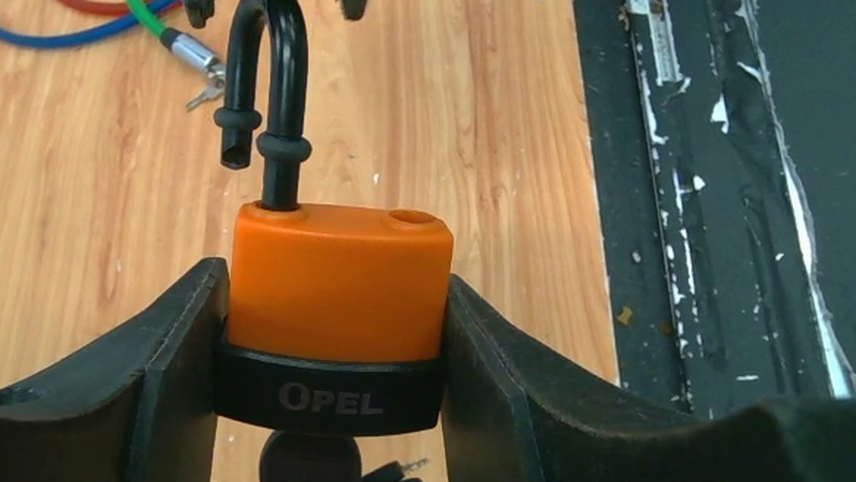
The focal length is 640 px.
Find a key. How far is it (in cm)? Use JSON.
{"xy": [309, 463], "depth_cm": 13.1}
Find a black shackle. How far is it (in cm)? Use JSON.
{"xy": [270, 11], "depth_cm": 11.9}
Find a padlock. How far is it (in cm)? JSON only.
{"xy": [339, 269], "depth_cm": 11.4}
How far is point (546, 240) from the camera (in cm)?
37.2
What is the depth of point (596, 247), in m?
0.36
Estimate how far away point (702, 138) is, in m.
0.35
